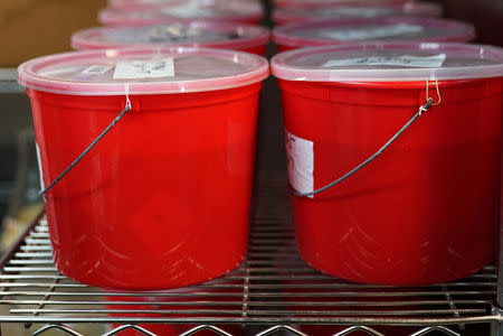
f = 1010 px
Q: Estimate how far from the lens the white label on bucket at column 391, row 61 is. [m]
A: 1.01 metres
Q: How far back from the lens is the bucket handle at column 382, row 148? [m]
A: 0.92 metres
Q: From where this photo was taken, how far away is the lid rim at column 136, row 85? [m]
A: 0.91 metres
